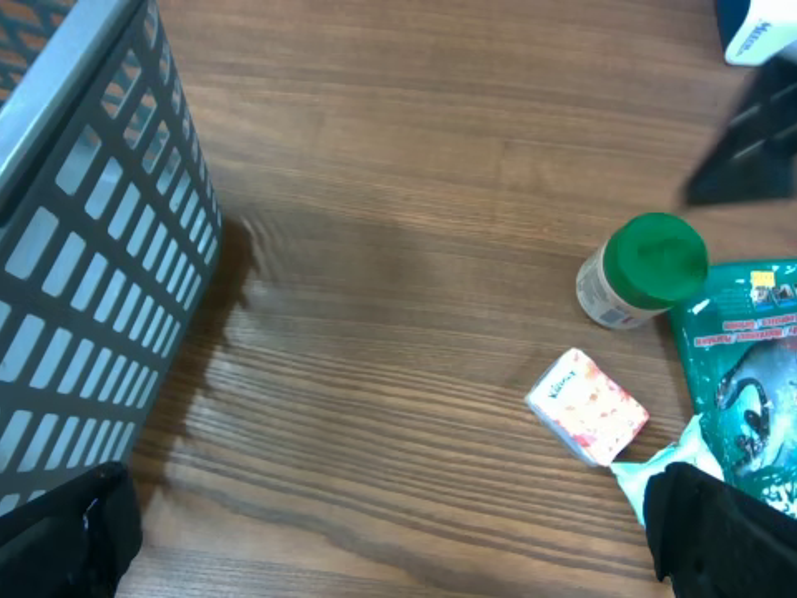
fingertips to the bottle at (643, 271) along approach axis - 268 millimeters
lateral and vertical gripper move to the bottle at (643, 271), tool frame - right: 166 millimeters / down: 72 millimeters
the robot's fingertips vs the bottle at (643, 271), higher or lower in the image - lower
